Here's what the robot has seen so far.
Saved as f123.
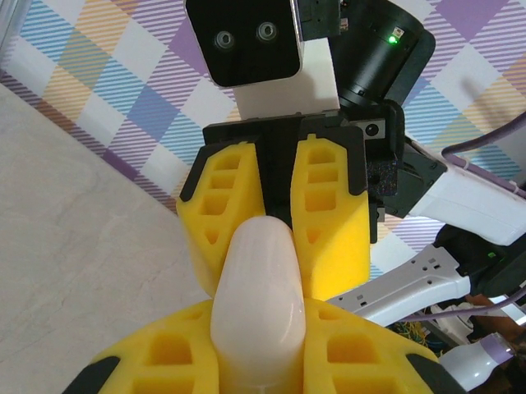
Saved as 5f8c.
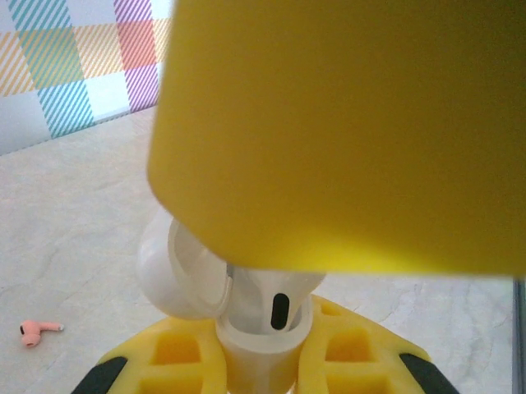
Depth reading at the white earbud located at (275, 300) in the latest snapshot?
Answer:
About 6.6 centimeters.
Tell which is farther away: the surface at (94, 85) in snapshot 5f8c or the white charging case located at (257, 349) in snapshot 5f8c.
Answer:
The surface at (94, 85) in snapshot 5f8c.
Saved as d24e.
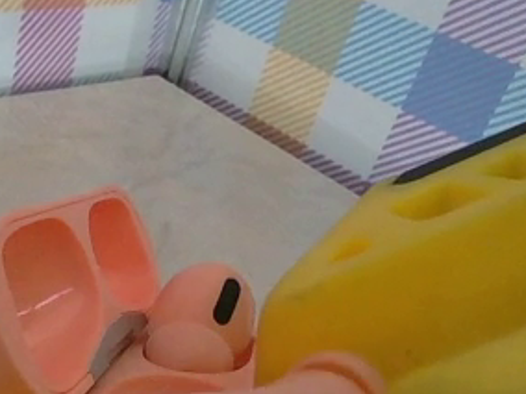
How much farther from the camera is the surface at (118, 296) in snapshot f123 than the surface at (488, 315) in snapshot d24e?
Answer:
36.7 centimeters.
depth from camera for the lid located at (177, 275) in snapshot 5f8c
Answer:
About 5.5 centimeters.
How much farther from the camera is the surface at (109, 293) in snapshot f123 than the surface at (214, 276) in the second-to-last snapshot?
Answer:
37.6 centimeters.
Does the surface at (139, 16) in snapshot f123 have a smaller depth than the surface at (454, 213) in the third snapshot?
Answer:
No.
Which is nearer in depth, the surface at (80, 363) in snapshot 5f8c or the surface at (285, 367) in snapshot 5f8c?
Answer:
The surface at (285, 367) in snapshot 5f8c.
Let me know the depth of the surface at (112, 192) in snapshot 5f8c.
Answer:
About 45.6 centimeters.
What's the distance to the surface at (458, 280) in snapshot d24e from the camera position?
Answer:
About 8.0 centimeters.
